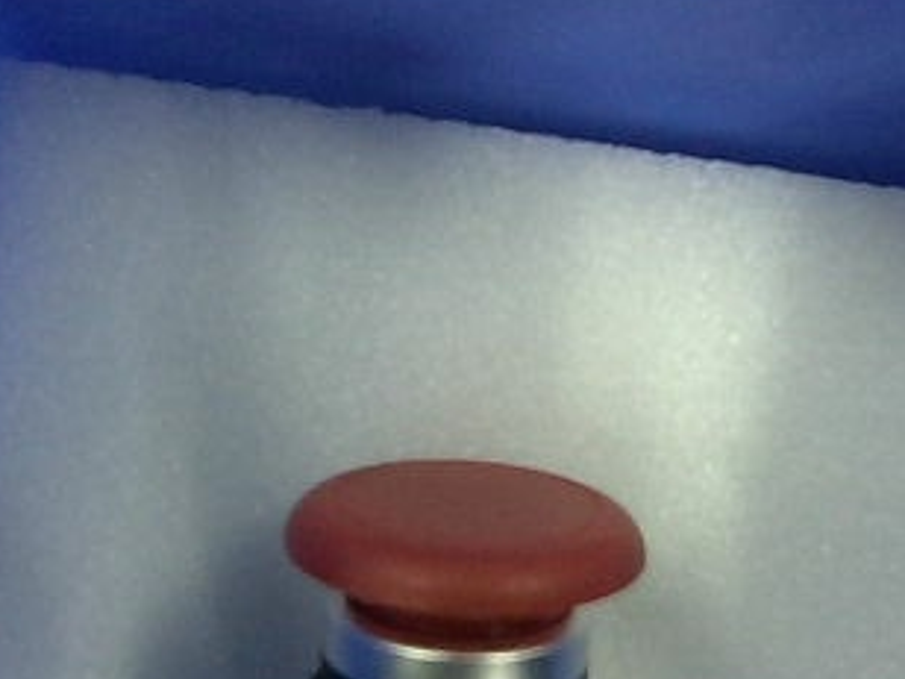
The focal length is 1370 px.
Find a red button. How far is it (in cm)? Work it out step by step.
Location: (448, 551)
Edge pixels: (292, 555), (642, 555)
Span in the image = 642 - 292 = 350 px
Actual span ≈ 3.8 cm
Distance = focal length · actual span / span in the image = 1370 · 3.8 / 350 = 14.9 cm
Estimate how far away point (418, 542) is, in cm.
13.8
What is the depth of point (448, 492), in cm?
15.4
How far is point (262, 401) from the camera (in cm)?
16.7
